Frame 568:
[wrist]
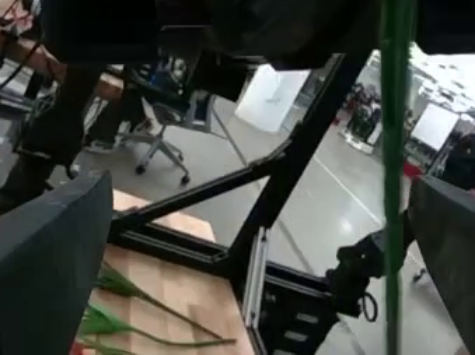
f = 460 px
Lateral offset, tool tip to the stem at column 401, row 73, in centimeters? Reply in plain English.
The side-to-side move that centers the gripper on the stem at column 401, row 73 is 3.2 cm right.
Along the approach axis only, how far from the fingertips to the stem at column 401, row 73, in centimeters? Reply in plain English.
The along-axis distance from the fingertips to the stem at column 401, row 73 works out to 1.1 cm.
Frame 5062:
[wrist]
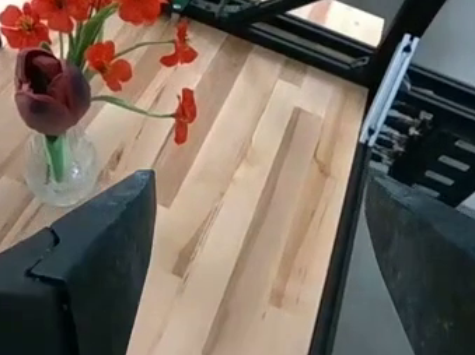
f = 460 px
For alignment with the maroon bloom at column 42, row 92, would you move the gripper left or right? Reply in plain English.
The maroon bloom at column 42, row 92 is positioned to the gripper's left.
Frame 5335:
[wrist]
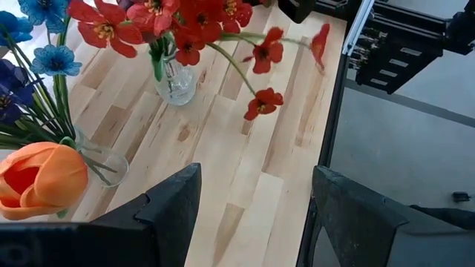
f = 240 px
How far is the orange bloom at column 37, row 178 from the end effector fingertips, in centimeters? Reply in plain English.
The separation between the fingertips and the orange bloom at column 37, row 178 measures 8.8 cm.
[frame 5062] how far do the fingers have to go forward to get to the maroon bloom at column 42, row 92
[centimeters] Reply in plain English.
The gripper's remaining advance to be level with the maroon bloom at column 42, row 92 is 9.8 cm.
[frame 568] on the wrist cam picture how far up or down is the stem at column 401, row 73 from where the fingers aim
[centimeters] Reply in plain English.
From the hand camera's perspective, the stem at column 401, row 73 is offset from the gripper centerline by 2.8 cm up.
